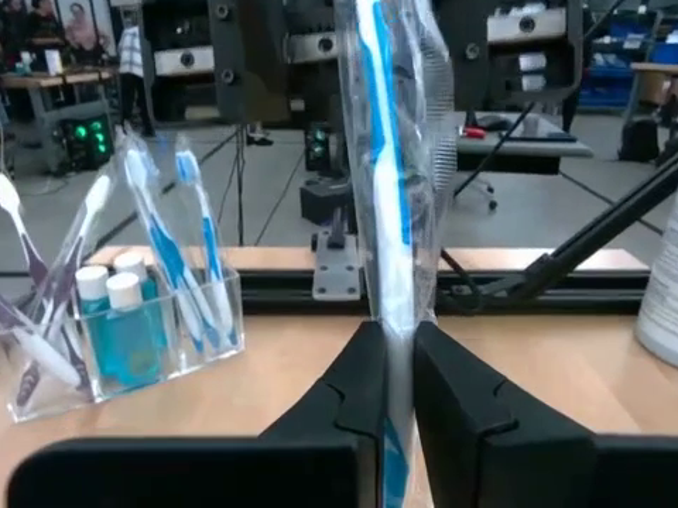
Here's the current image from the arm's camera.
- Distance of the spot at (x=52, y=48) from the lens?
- It's 428.0 centimetres away.
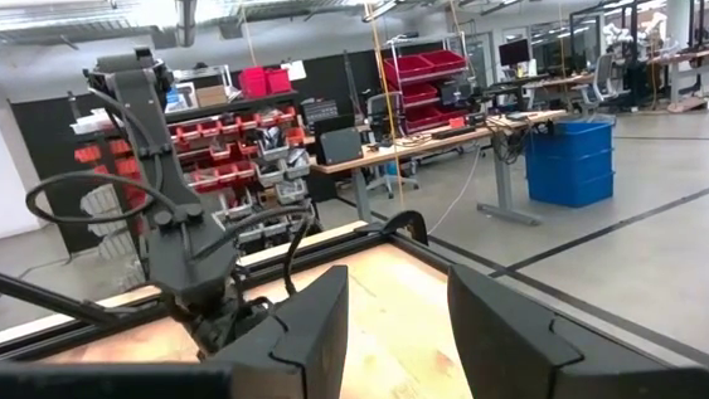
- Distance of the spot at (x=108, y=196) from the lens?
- It's 245.9 centimetres away.
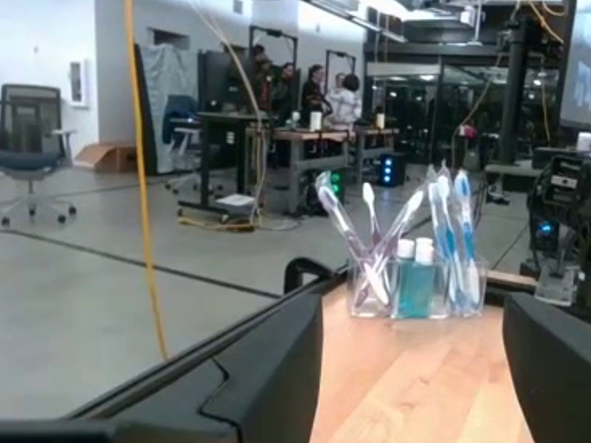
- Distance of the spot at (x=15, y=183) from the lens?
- It's 534.4 centimetres away.
